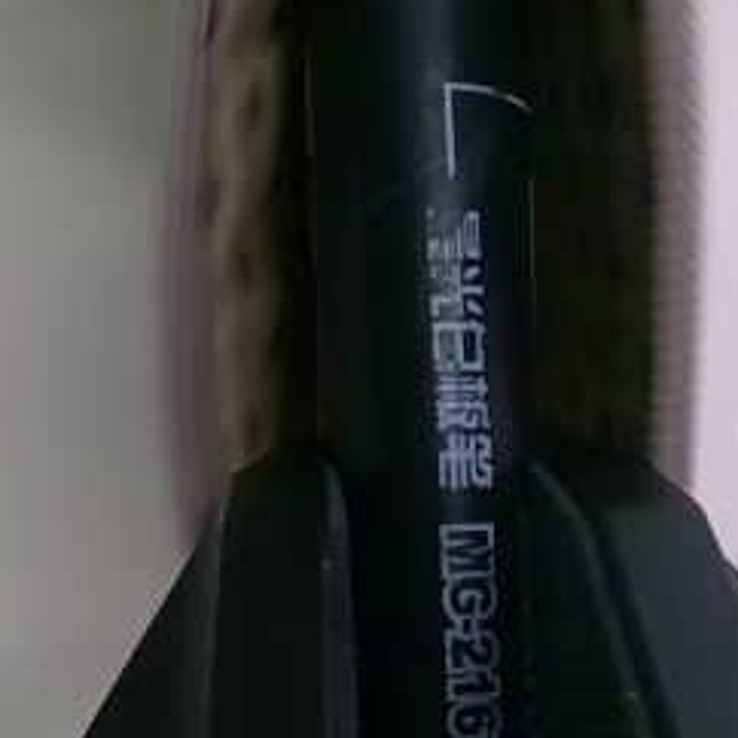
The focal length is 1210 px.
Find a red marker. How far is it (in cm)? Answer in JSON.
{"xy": [422, 218], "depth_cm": 8.9}
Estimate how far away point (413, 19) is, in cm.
9.0
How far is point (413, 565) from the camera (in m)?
0.087
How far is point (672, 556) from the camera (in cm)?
7.4
